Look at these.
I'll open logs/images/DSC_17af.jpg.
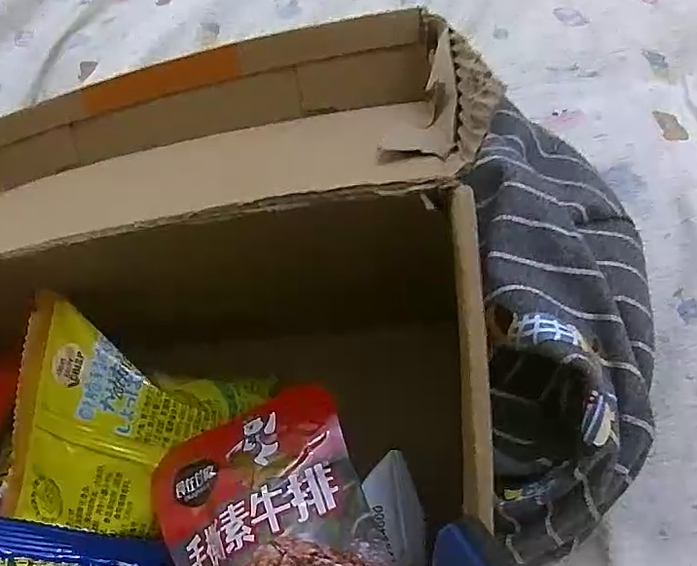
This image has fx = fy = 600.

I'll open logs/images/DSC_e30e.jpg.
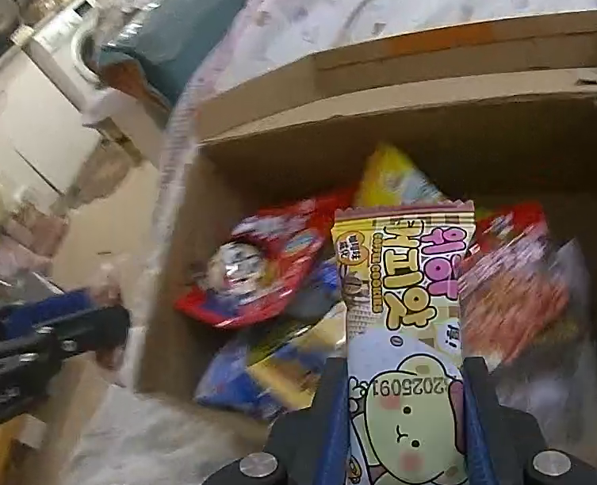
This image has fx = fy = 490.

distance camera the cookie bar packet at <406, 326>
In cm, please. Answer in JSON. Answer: {"answer_cm": 11.6}
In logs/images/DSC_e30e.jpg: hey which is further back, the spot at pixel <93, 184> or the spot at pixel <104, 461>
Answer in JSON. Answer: {"answer": "spot at pixel <93, 184>"}
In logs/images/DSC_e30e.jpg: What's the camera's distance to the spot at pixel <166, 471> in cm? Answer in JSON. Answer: {"answer_cm": 35.9}
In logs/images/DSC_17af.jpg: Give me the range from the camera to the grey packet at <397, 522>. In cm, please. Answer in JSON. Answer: {"answer_cm": 15.9}
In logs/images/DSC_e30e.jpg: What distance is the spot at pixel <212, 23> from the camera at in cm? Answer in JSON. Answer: {"answer_cm": 66.1}
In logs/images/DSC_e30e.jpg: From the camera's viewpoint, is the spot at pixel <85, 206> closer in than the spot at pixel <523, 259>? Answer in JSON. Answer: {"answer": false}
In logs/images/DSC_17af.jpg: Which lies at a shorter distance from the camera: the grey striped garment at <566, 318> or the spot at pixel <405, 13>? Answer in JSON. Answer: {"answer": "grey striped garment at <566, 318>"}
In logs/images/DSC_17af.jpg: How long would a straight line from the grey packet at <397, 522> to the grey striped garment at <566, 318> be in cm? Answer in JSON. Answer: {"answer_cm": 9.2}
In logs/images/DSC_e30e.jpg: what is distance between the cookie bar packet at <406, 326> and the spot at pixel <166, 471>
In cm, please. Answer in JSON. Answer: {"answer_cm": 32.5}
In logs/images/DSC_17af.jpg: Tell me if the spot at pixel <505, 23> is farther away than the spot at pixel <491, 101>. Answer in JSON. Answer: {"answer": true}
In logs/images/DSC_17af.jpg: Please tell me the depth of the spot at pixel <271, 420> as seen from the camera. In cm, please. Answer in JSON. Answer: {"answer_cm": 17.2}
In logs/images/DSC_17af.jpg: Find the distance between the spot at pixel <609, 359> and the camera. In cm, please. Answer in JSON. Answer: {"answer_cm": 19.1}
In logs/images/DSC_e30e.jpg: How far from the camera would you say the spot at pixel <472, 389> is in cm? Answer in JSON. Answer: {"answer_cm": 9.9}
